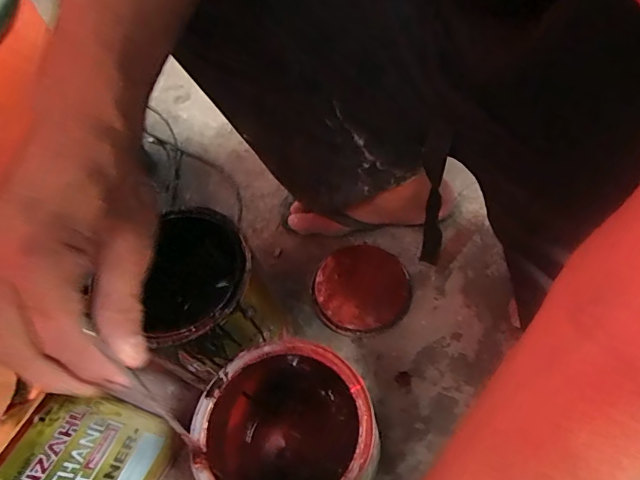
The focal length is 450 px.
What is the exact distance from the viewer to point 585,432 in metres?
0.129

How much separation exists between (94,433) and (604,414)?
0.452 m

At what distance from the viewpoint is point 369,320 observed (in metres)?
0.631

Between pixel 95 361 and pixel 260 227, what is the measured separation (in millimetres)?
495

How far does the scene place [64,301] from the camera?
24.9 centimetres

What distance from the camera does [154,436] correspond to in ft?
1.690

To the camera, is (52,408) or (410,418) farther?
(410,418)

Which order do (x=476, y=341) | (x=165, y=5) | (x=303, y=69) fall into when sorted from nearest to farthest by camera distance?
(x=165, y=5)
(x=303, y=69)
(x=476, y=341)

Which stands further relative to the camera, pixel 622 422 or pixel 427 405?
pixel 427 405

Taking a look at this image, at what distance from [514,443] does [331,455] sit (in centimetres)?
42.5

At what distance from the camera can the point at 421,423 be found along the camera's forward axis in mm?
548

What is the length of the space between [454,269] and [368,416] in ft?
1.111

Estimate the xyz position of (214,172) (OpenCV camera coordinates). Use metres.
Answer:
(-0.175, -0.112, 0.847)

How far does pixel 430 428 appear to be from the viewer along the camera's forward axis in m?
0.543

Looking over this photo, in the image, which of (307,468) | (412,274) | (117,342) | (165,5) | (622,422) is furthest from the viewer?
(412,274)

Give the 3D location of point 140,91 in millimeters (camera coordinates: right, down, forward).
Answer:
(-105, -87, 307)

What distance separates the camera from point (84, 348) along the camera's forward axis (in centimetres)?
25.7

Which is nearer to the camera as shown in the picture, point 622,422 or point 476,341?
point 622,422

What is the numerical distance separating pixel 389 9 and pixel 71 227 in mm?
281

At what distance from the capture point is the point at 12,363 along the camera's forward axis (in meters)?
0.255

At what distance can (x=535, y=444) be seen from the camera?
0.482 feet

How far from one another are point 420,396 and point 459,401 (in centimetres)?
5.2

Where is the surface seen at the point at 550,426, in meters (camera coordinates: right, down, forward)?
(0.082, 0.066, 0.142)
